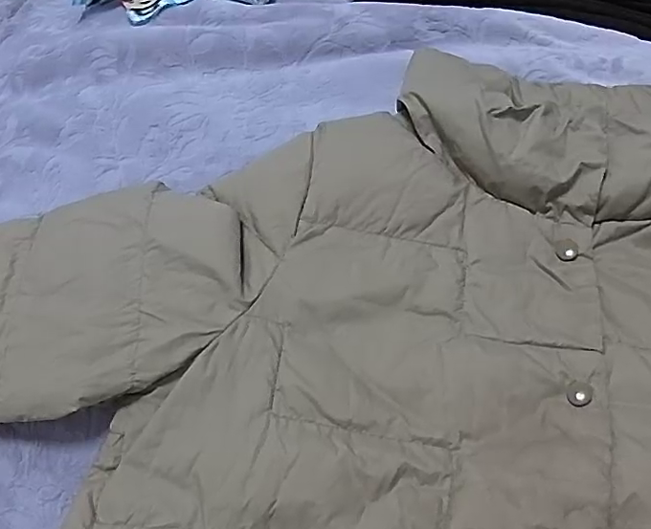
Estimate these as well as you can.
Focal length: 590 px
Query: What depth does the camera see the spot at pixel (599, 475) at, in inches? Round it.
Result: Approximately 11 inches.
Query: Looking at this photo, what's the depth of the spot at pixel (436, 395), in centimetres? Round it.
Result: Approximately 32 centimetres.
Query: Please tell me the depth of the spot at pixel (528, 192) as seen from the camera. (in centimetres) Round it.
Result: Approximately 38 centimetres.
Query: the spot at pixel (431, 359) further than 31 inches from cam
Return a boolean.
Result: False
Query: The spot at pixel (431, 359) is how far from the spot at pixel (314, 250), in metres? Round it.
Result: Approximately 0.10 metres.
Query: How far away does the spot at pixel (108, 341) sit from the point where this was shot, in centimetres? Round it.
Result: Approximately 34 centimetres.
